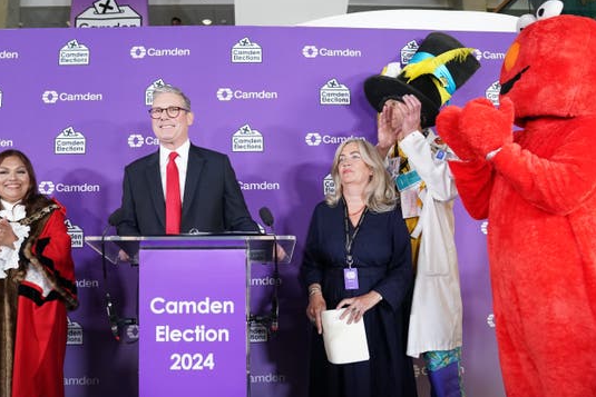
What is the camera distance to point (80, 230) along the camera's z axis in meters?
3.81

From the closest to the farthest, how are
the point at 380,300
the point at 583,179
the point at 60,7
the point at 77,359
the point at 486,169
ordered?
the point at 583,179, the point at 486,169, the point at 380,300, the point at 77,359, the point at 60,7

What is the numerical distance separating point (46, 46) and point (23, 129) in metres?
0.58

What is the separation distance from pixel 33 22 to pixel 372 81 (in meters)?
7.99

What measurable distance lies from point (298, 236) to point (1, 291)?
5.69 ft

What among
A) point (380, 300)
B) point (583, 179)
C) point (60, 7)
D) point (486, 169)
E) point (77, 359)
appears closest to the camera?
point (583, 179)

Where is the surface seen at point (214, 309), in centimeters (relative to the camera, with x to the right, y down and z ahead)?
(-29, 39, 211)

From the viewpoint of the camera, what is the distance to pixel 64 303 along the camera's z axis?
125 inches

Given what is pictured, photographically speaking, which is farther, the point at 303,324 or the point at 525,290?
the point at 303,324

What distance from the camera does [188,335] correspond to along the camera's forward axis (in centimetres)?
209

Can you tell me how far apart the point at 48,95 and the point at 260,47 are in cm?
142

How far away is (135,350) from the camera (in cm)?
372

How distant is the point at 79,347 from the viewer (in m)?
3.69

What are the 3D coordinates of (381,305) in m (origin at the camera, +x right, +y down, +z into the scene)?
(0.40, 0.51, 2.90)

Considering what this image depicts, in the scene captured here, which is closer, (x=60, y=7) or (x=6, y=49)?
(x=6, y=49)

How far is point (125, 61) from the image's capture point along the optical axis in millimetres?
3951

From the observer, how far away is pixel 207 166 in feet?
10.5

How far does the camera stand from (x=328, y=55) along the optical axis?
4.04 meters

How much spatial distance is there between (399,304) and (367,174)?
68 cm

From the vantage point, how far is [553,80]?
213cm

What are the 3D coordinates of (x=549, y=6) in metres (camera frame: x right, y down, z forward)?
(0.95, -0.73, 2.30)

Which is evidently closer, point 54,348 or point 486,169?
point 486,169

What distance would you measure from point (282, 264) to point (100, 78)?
1.70 metres
